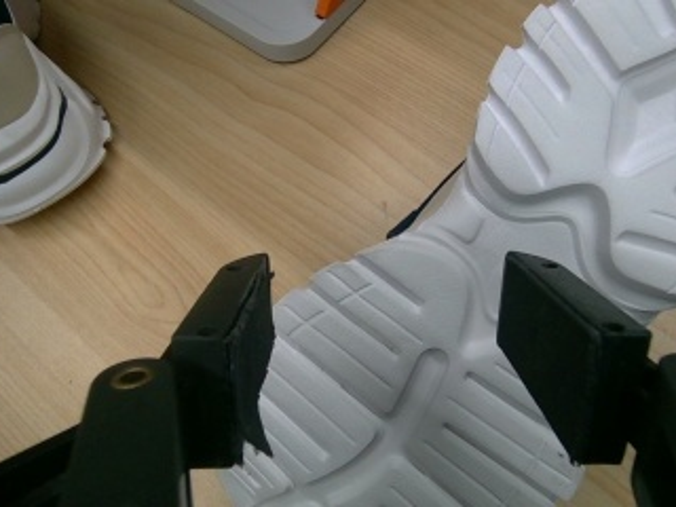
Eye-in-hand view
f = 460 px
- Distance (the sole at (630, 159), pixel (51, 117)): 22.2cm
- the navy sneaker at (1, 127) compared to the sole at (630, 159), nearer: the sole
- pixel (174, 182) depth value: 23.6cm
